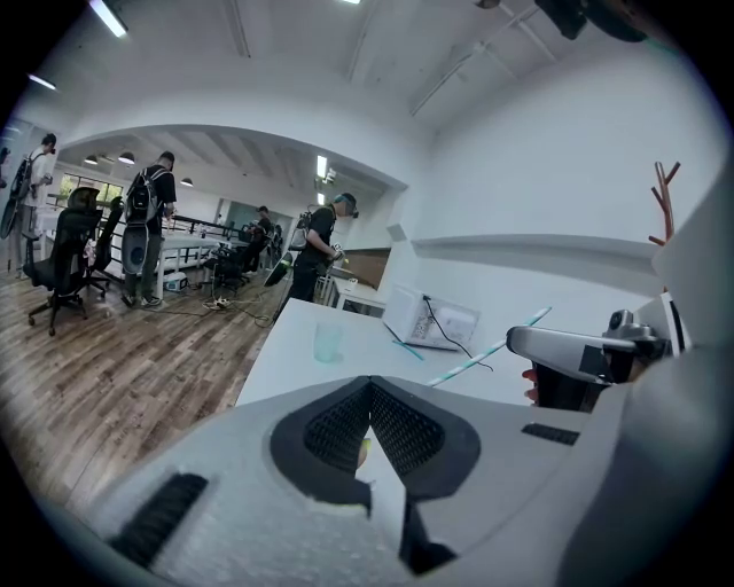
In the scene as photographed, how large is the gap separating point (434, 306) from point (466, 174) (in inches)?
54.18

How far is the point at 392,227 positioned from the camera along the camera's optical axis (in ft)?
6.633

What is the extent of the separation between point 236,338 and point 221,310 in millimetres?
690

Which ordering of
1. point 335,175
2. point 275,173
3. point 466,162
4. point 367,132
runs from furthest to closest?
point 275,173
point 335,175
point 367,132
point 466,162

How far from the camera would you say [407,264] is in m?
1.910

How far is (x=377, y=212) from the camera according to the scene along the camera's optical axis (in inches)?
142.09

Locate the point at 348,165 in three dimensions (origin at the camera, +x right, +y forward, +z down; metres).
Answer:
(-0.220, 1.762, -1.510)

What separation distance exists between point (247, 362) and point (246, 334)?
0.493 m

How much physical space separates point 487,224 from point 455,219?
1.126 ft

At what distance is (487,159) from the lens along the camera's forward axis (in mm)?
1026

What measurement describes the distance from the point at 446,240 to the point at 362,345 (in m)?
1.228

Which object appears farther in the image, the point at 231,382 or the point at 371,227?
the point at 371,227

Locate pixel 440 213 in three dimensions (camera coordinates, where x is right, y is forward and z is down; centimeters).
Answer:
(70.2, 148.3, -75.8)

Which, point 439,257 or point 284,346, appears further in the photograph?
point 439,257

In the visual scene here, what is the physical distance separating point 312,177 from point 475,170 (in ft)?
16.481

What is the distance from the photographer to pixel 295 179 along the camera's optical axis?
4.509 m

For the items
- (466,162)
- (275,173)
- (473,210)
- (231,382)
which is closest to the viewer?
(231,382)

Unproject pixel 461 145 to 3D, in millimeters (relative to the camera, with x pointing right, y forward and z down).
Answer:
(986, 1335, -1550)

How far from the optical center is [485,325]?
38.69 inches

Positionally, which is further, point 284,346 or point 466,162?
point 466,162

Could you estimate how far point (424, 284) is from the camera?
167.4 centimetres

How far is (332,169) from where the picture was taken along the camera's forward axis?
3.170 metres

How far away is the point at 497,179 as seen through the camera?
0.942m
